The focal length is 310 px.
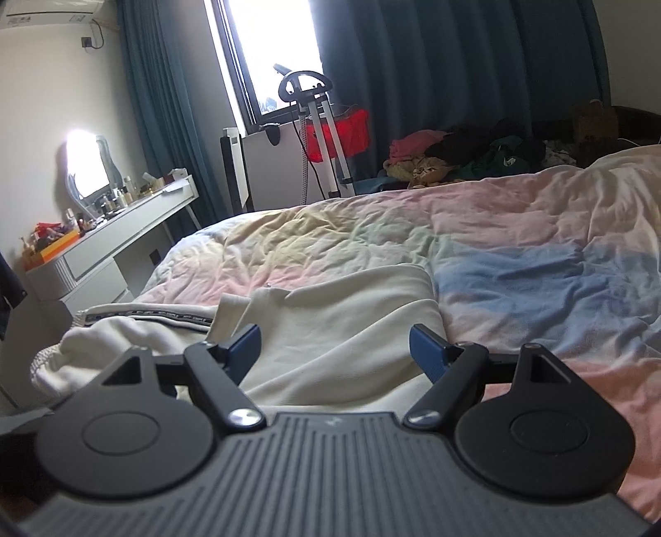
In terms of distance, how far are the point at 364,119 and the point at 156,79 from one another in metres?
1.480

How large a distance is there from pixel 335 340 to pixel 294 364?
51 mm

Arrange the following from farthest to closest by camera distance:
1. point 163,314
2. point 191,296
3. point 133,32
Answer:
point 133,32 → point 191,296 → point 163,314

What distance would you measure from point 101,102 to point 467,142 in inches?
86.37

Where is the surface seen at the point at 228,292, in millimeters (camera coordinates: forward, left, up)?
(528, 194, -60)

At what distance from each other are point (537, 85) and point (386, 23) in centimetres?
89.6

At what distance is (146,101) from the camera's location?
160.9cm

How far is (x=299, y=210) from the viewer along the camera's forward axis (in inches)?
30.66

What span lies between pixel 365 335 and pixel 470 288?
0.179 meters

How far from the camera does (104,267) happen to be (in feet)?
3.603

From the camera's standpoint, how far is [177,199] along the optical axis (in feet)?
5.409

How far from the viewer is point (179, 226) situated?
6.540 ft

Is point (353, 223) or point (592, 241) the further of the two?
point (353, 223)

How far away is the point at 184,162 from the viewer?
1832mm

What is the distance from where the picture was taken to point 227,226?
0.759m

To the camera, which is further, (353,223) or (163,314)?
(353,223)

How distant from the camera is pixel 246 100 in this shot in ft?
5.795

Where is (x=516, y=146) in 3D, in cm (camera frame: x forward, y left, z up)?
(111.5, -78.2, 48.7)

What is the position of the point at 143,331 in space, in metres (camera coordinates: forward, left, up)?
(0.396, 0.295, -0.111)

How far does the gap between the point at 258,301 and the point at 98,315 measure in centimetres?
36.7

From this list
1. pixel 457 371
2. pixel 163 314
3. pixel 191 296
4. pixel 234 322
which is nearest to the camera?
pixel 457 371

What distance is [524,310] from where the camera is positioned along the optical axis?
311mm

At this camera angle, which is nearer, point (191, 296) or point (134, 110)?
point (191, 296)
